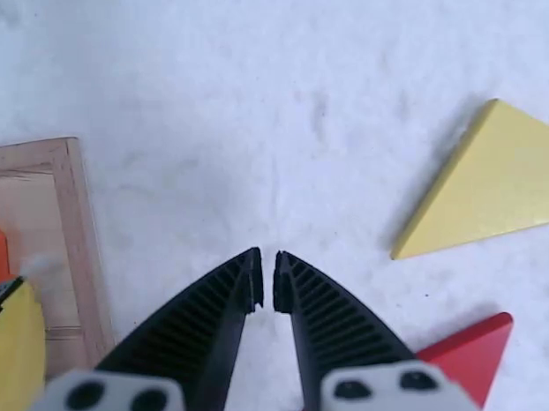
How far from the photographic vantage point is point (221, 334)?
0.097m

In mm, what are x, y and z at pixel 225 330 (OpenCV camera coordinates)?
(-12, 31, 100)

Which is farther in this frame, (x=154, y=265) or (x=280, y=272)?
(x=154, y=265)

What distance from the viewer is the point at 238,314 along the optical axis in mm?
114

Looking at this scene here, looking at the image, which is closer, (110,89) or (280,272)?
(280,272)

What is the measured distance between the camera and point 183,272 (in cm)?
17.6

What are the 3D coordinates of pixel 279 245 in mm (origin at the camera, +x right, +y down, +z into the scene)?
(2, 17, 167)

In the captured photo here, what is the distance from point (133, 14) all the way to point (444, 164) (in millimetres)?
134

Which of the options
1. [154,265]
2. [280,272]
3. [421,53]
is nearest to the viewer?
[280,272]

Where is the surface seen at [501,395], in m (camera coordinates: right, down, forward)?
(0.095, 0.079, 0.164)

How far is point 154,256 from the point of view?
177mm

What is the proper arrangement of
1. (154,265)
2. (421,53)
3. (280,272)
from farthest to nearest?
(154,265), (421,53), (280,272)

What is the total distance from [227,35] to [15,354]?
140mm

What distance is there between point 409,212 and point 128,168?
118 millimetres

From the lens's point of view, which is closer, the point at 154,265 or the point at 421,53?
the point at 421,53

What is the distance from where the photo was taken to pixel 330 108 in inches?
6.07

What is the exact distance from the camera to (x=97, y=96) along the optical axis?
0.166 meters

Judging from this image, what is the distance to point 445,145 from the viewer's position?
15.0cm

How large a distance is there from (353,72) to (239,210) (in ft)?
0.233

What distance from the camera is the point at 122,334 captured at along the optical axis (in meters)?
0.184

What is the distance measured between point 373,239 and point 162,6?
12.4cm

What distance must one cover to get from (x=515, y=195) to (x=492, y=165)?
14 millimetres

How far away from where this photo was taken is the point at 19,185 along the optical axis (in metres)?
0.174
